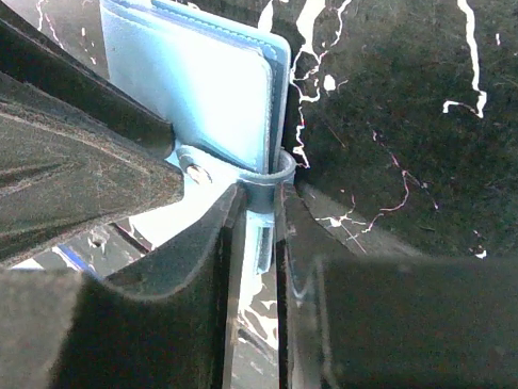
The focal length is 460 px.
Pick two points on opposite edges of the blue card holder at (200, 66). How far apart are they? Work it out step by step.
True size ≈ 4.0 cm
Edges: (173, 127), (211, 14)
Apparent size = √((211 − 173)² + (127 − 14)²) = 119 px
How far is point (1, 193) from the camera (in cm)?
11.5
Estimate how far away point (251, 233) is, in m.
0.160
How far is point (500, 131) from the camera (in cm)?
11.4
